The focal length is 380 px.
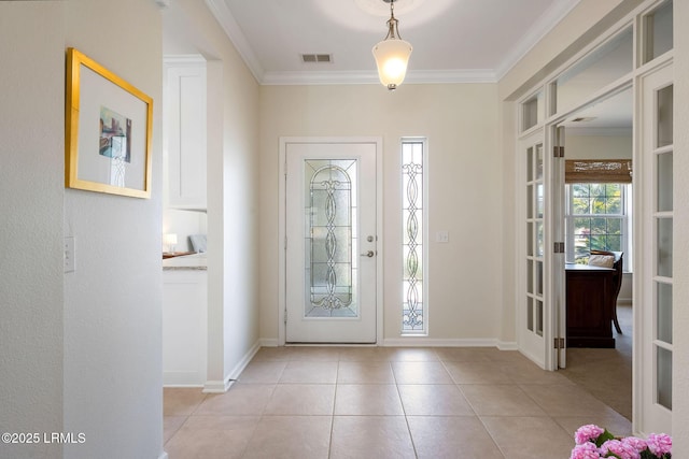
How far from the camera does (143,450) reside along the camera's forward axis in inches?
68.2

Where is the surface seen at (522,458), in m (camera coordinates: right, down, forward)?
(0.92, 1.19, 1.95)

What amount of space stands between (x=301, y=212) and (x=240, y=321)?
4.11 ft

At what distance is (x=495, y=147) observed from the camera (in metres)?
3.84

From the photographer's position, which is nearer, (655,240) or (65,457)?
(65,457)

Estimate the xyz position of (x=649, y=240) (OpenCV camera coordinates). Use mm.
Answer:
(1671, 59, 2061)

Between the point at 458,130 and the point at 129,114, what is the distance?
3.09 m

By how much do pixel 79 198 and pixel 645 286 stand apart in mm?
2742

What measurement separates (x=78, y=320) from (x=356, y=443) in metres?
1.55

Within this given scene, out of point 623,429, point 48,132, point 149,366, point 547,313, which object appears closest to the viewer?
point 48,132

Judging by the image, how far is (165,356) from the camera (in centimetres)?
284

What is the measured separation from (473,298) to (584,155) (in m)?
4.08

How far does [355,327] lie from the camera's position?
3.88 meters

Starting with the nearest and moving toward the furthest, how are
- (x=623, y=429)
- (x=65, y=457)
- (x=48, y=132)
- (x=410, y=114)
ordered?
1. (x=48, y=132)
2. (x=65, y=457)
3. (x=623, y=429)
4. (x=410, y=114)

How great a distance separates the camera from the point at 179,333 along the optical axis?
281cm

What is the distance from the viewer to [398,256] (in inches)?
152

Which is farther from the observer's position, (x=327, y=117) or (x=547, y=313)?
(x=327, y=117)

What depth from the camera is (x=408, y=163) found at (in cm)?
394

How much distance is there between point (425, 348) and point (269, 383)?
1.64 metres

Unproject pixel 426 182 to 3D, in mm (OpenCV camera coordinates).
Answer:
(846, -487, 3869)

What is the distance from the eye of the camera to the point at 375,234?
12.7 ft

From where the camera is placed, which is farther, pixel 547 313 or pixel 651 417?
pixel 547 313

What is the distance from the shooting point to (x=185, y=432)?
2.22 meters
